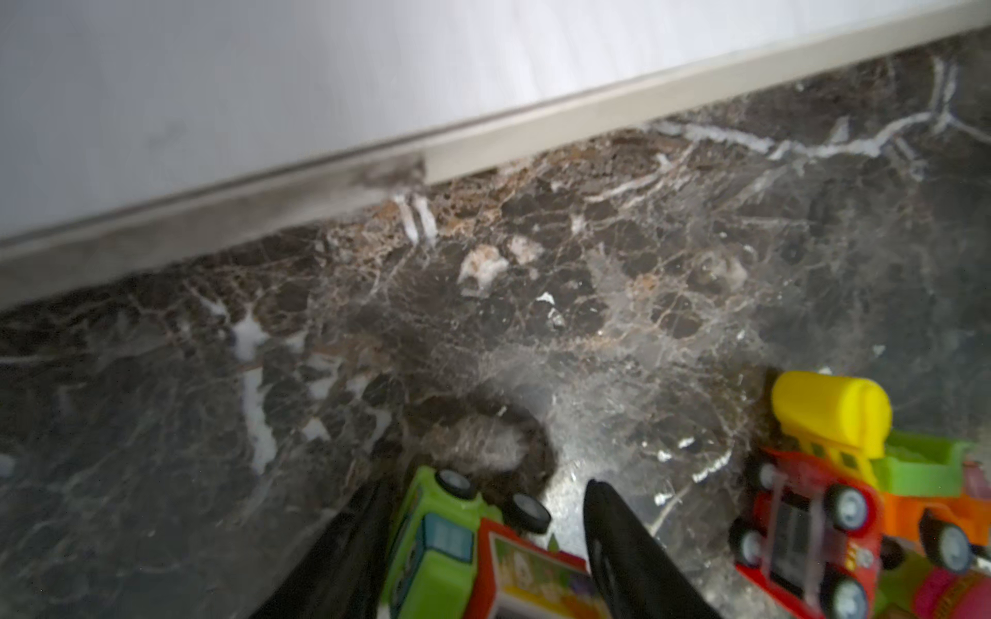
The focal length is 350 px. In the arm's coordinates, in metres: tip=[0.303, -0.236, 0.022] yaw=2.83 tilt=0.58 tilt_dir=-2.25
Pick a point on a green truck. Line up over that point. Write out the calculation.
Green truck: at (429, 540)
Where the gripper would land: (487, 497)
Offset right in the picture ≈ -0.017 m
Offset up in the picture ≈ 0.003 m
Picture right, in the arm's axes = (cos(yaw), sin(yaw)) = (cos(2.83), sin(2.83)) = (-0.952, 0.307)
Picture up, in the arm's axes = (-sin(yaw), cos(yaw)) = (-0.307, -0.952)
Move = offset right · picture right + offset up · picture up = -0.017 · (-0.952, 0.307) + 0.003 · (-0.307, -0.952) = (0.015, -0.008) m
Goal = tip + move = (0.303, -0.236) + (0.015, -0.008) = (0.318, -0.244) m
Distance to move = √(0.015² + (-0.008)²) = 0.017 m
Lined up before moving (within 0.02 m)? 0.017 < 0.02, so yes
